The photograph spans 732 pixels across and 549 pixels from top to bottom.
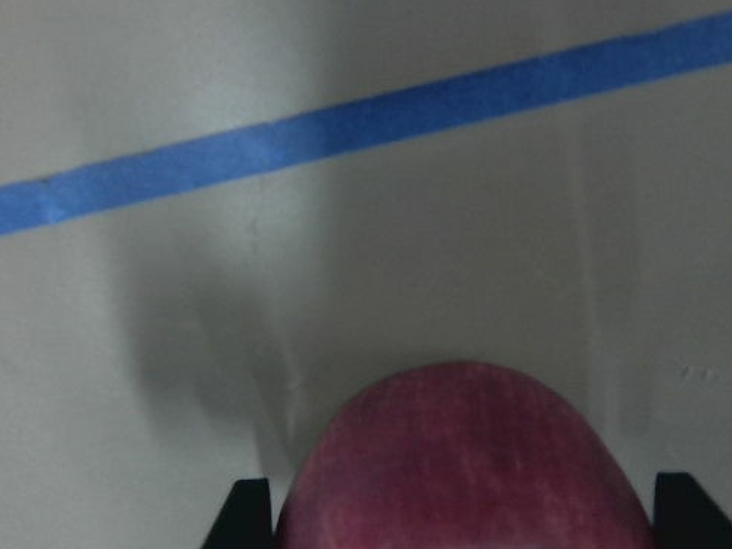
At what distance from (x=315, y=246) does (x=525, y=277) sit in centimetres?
4.6

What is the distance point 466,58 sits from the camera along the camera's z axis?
0.431ft

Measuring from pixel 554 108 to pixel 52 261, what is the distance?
10.8 cm

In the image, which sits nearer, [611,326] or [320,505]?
[320,505]

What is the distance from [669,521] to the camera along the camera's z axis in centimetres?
13.4

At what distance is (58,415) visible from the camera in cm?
15.9

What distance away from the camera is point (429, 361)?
0.154 meters

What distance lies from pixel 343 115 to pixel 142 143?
1.60 inches

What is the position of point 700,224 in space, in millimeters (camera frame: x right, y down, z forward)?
(71, -11, 142)

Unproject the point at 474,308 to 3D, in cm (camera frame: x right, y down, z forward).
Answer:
(2.4, 0.7, 14.9)

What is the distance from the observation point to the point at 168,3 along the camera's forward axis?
129 mm

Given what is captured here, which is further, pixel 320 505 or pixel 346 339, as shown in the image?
pixel 346 339

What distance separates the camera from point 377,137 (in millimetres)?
137

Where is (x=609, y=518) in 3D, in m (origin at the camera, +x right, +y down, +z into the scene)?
(0.043, 0.043, 0.120)

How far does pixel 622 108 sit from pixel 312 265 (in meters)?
0.071

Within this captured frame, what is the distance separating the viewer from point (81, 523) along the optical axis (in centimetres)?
16.9

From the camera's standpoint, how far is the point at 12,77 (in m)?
0.134

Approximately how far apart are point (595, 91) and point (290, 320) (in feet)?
0.261

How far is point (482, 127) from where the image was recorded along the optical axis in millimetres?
136
